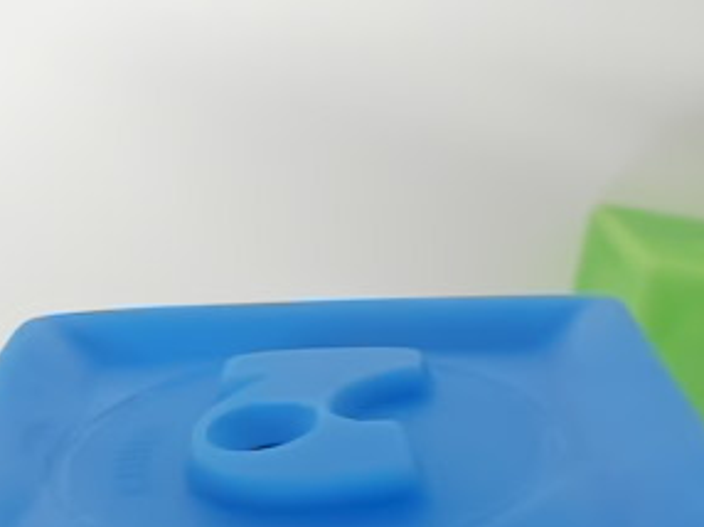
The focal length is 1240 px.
Estimate, in the real 3D scene, the distance from pixel column 648, row 116 to pixel column 291, row 291.

roughly 3.6 inches

In this picture, how far from the camera is pixel column 670, row 11?

roughly 11.0 inches

what depth is pixel column 542, row 190 at

roughly 11.3 inches

Estimate the true distance between pixel column 670, row 11 and pixel column 87, row 82.

roughly 5.1 inches

Let me know the depth of pixel column 291, row 291.

roughly 11.5 inches

Check whether the distance from the camera to pixel column 87, row 82 is below 27 inches.

yes

I'm wondering how far pixel column 542, row 190 is from pixel column 557, row 30.

roughly 1.4 inches

Tell me the distance between the camera and pixel column 557, row 30.

roughly 11.0 inches

